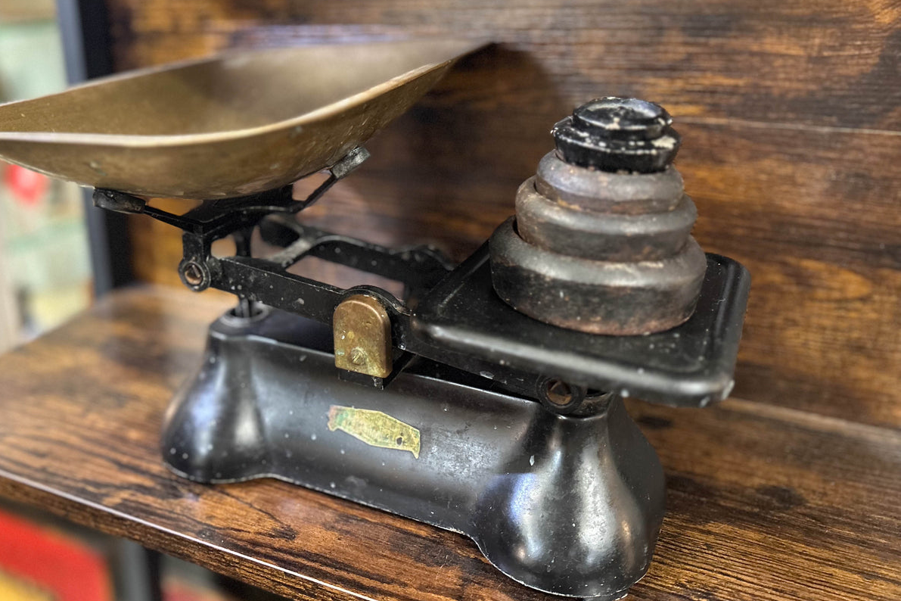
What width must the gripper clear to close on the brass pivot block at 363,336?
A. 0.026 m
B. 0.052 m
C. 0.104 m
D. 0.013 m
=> A.
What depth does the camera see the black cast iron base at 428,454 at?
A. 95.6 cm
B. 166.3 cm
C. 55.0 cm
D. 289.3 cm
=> C.
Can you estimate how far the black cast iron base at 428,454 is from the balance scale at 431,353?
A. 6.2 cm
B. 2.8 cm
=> A.
